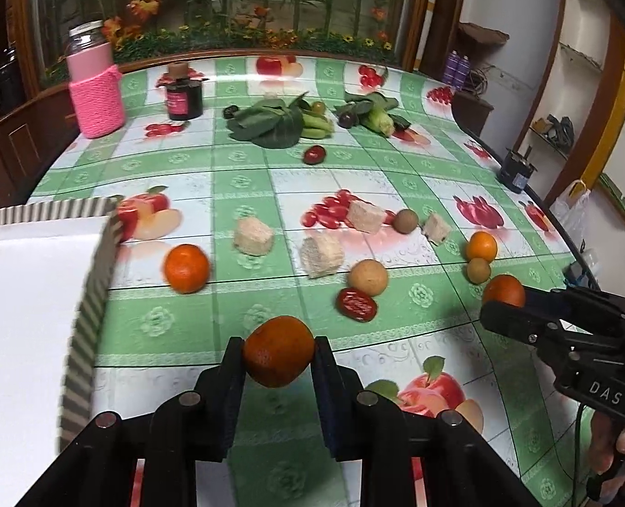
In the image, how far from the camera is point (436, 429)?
0.064 metres

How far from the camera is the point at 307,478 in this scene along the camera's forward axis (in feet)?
0.372

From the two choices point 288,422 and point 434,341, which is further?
point 434,341

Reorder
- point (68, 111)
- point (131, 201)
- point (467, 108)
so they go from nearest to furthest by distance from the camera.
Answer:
point (131, 201) < point (68, 111) < point (467, 108)

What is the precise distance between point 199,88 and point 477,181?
44.1 cm

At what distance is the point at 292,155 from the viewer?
0.314 meters

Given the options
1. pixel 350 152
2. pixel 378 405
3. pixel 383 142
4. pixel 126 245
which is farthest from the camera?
pixel 383 142

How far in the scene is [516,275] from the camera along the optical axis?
0.257 meters

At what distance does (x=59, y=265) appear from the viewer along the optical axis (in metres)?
0.158

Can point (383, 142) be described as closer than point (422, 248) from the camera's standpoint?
No

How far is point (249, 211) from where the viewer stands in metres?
0.240

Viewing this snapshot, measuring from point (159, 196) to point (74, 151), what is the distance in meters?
0.221

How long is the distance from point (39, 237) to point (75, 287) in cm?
8.5

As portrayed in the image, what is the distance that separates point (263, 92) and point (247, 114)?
174 mm

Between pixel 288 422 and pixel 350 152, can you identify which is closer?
pixel 288 422

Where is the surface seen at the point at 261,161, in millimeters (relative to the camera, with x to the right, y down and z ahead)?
(-54, -102, 298)

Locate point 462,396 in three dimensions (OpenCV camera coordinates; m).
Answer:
(0.107, 0.095, 0.158)

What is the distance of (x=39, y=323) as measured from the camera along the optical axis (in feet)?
0.406

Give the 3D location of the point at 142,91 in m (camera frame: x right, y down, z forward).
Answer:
(-0.312, -0.322, 0.407)

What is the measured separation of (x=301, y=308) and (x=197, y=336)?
7.0 cm

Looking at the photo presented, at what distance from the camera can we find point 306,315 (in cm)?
18.3

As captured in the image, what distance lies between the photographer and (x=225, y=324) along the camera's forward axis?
6.60 inches

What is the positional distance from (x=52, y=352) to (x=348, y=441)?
0.185m
